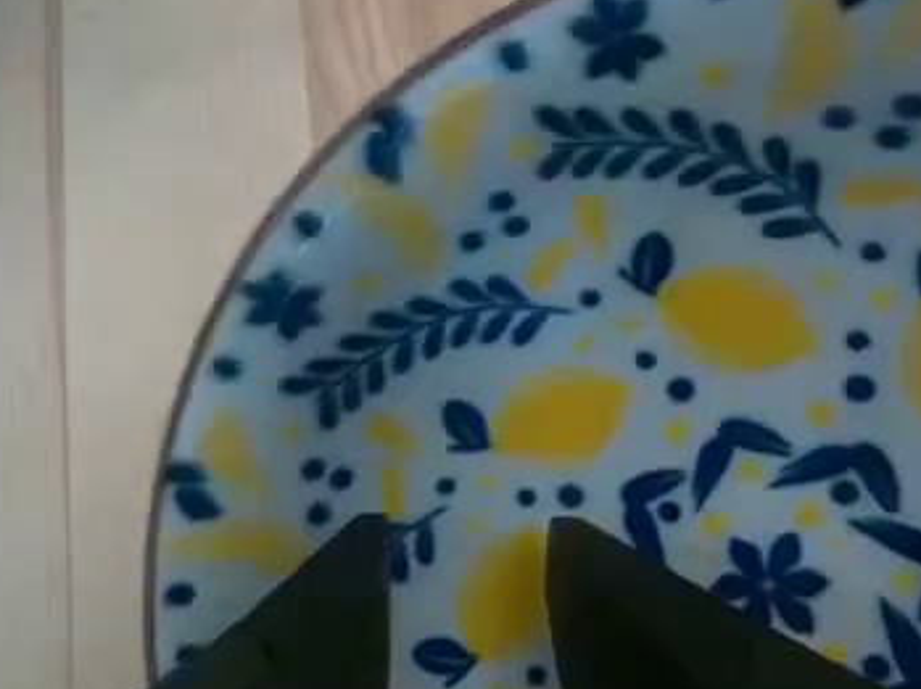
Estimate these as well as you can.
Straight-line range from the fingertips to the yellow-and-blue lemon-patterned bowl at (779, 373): 4.8 centimetres.
